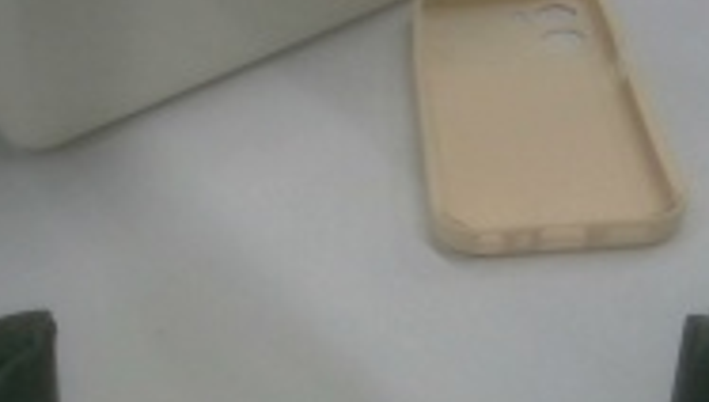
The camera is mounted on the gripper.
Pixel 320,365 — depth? ~10 in
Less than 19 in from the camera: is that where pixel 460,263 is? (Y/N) Y
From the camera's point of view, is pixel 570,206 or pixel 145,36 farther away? pixel 145,36
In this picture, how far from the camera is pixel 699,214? ~11 in
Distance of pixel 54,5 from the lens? ~12 in
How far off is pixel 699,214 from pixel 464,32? ~6 in
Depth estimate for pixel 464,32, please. ~15 in
